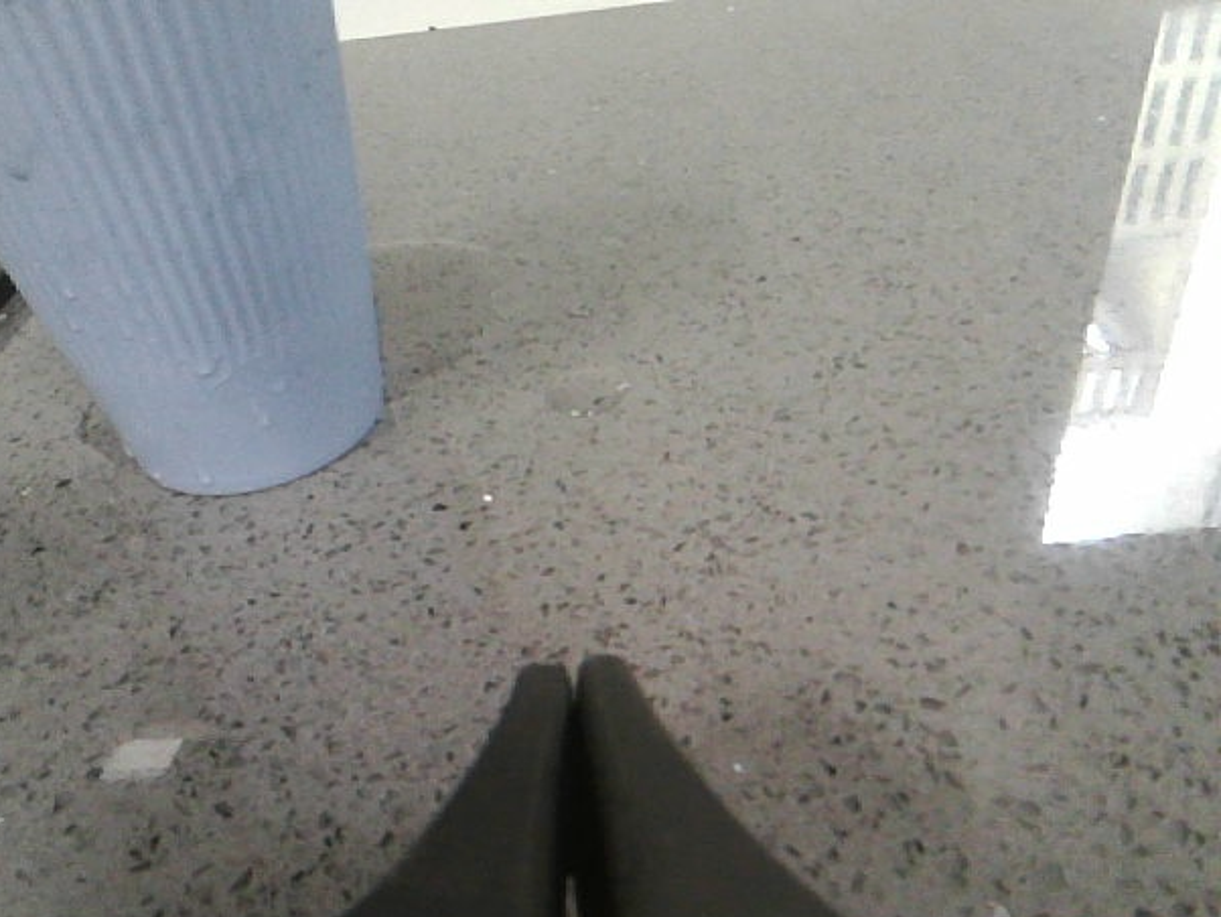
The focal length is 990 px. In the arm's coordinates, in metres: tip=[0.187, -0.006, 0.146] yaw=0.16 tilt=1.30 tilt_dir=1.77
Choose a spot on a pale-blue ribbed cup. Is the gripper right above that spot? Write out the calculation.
Pale-blue ribbed cup: pixel (167, 224)
Going straight down, the gripper lands at: (618, 879)
Offset right in the picture ≈ -0.063 m
Offset up in the picture ≈ 0.083 m
Picture right, in the arm's axes = (cos(yaw), sin(yaw)) = (cos(0.16), sin(0.16)) = (0.987, 0.159)
Picture up, in the arm's axes = (-sin(yaw), cos(yaw)) = (-0.159, 0.987)
Move = offset right × picture right + offset up × picture up = -0.063 × (0.987, 0.159) + 0.083 × (-0.159, 0.987) = (-0.075, 0.072) m
New position = tip + move = (0.187, -0.006) + (-0.075, 0.072) = (0.112, 0.066) m
Length of the move = √((-0.075)² + 0.072²) = 0.104 m
Lined up (within 0.02 m)? 0.104 ≥ 0.02, so no
